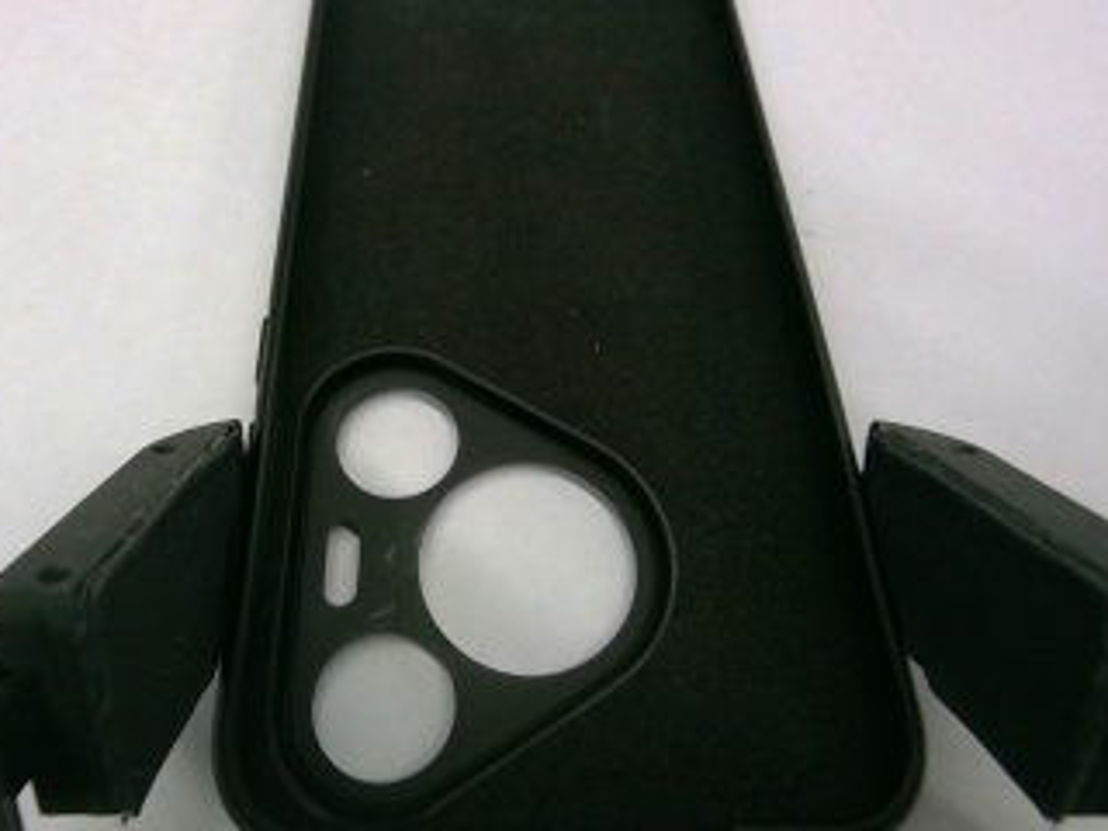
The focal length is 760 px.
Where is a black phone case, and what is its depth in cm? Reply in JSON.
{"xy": [534, 237], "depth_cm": 10.8}
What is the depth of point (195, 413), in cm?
9.7
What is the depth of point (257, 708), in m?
0.081
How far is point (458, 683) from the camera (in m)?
0.083
